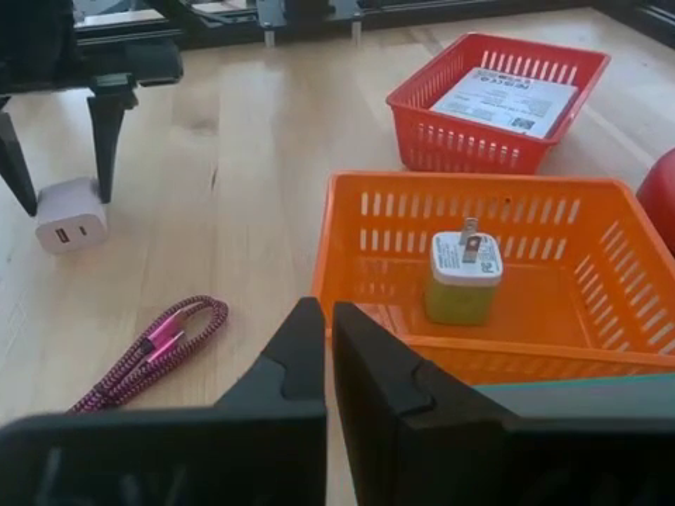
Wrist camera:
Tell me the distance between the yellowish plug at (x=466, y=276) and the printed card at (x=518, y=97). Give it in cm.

About 20.8 centimeters.

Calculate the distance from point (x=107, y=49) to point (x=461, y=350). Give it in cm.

That's roughly 27.1 centimeters.

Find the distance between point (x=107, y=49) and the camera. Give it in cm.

Close to 27.6 centimeters.

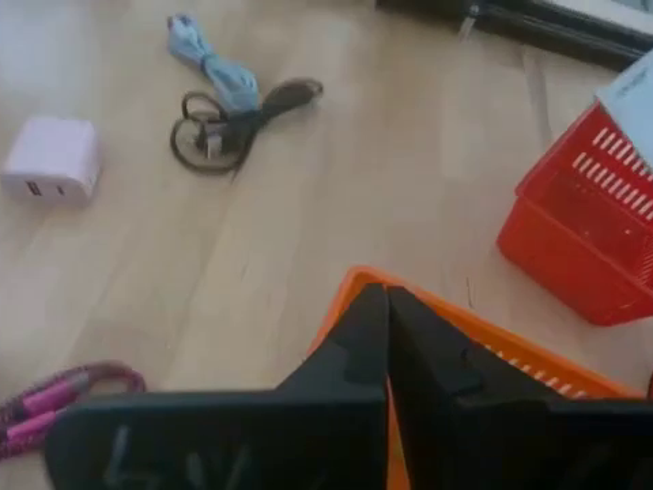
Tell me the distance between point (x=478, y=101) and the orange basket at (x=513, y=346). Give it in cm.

About 27.7 centimeters.

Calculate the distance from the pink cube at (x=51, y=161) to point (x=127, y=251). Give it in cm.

That's roughly 6.3 centimeters.

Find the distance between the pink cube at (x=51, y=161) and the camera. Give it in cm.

Close to 25.0 centimeters.

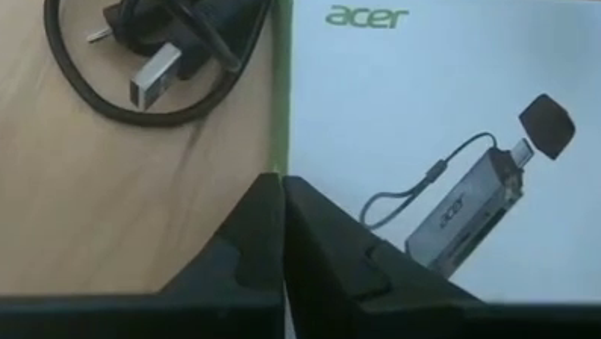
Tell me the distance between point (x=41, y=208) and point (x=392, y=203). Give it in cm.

About 8.1 centimeters.

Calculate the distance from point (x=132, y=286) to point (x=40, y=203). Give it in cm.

That's roughly 2.8 centimeters.

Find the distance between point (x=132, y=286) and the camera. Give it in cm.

Close to 11.1 centimeters.

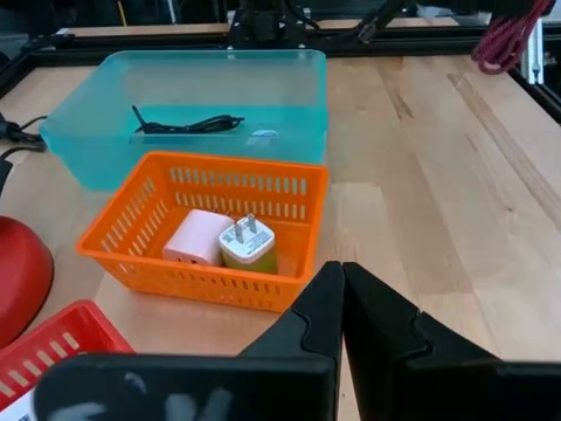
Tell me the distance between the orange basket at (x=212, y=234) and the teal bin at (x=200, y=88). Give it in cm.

About 26.3 centimeters.

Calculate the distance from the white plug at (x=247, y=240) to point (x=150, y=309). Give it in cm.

That's roughly 8.7 centimeters.

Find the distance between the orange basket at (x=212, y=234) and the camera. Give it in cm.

Close to 27.9 centimeters.

